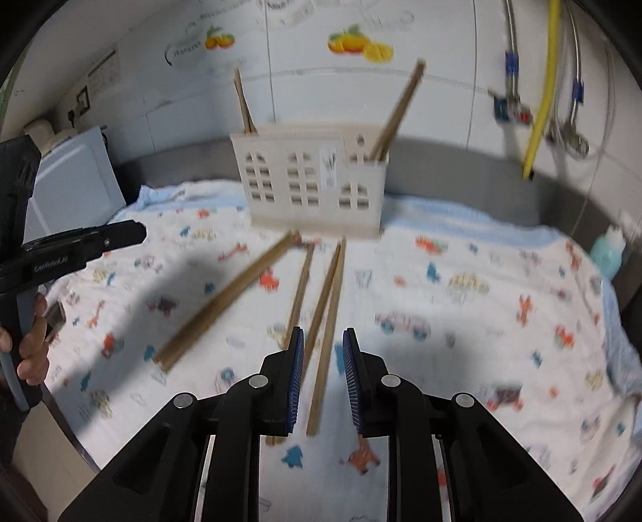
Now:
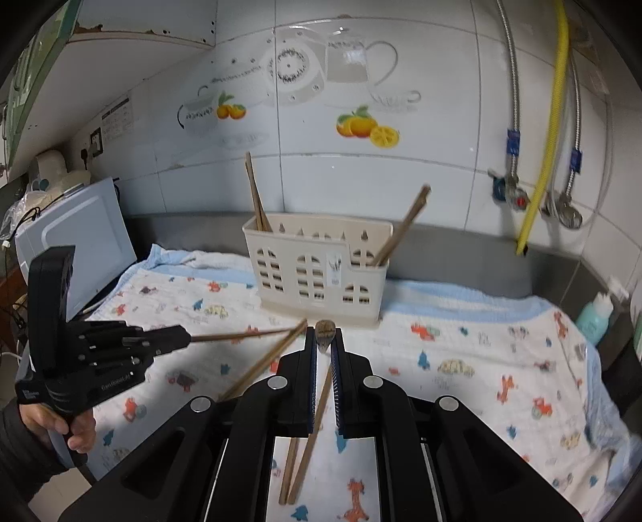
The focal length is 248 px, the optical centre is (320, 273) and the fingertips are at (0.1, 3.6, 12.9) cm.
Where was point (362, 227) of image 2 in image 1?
[357, 129]
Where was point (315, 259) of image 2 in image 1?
[308, 155]
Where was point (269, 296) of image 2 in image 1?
[259, 210]
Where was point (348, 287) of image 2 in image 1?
[345, 188]
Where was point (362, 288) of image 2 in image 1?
[360, 189]
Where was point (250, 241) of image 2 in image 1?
[237, 148]
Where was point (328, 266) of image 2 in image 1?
[321, 163]
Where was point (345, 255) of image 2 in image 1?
[339, 148]
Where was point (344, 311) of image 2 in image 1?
[341, 218]
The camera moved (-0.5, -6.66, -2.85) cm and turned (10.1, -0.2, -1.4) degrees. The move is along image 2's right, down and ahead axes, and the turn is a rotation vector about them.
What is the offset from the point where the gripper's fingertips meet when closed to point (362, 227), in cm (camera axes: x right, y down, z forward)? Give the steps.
Match in image 1: (357, 129)
Lens distortion: too large to triangulate
Estimated depth ≈ 33.0 cm
Right of the camera ≈ 5.7 cm
Down from the camera ≈ -6.3 cm
From the fingertips = (right, down, depth) - fingertips = (5.7, -6.3, 33.0) - (0.1, 3.6, 12.9) = (5.6, -9.9, 20.1) cm
Between the fingers? no
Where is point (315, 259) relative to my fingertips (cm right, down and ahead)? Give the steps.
Match in image 1: (308, 155)
Lens distortion: too large to triangulate
Estimated depth ≈ 30.3 cm
Right of the camera = (x - centre x) × depth / focal length = (315 - 320) × 30.3 / 248 = -0.6 cm
Down from the camera = (y - centre y) × depth / focal length = (259 - 273) × 30.3 / 248 = -1.7 cm
From the fingertips = (right, down, depth) - fingertips = (-0.6, -1.7, 30.3) - (0.1, 3.6, 12.9) = (-0.7, -5.3, 17.4) cm
Between the fingers? no
